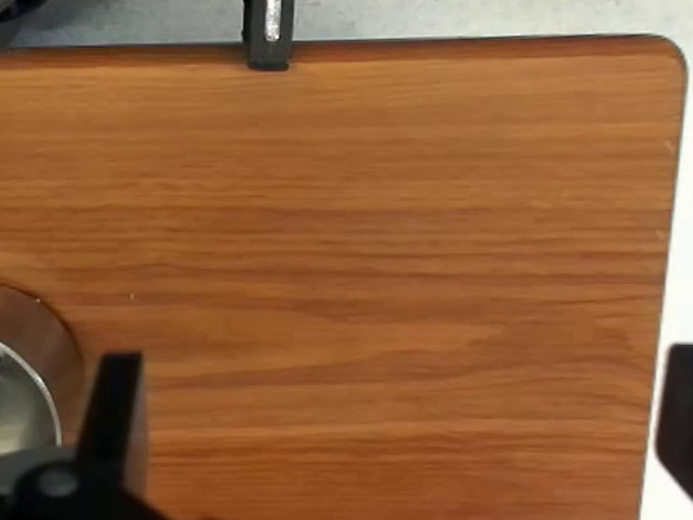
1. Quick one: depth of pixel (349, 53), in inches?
16.2 in
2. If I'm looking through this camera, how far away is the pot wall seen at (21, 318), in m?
0.384 m
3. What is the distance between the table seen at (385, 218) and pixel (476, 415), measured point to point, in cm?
10.5 cm
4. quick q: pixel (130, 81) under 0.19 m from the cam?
no
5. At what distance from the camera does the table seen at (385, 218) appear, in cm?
42.5 cm
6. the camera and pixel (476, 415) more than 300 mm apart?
yes
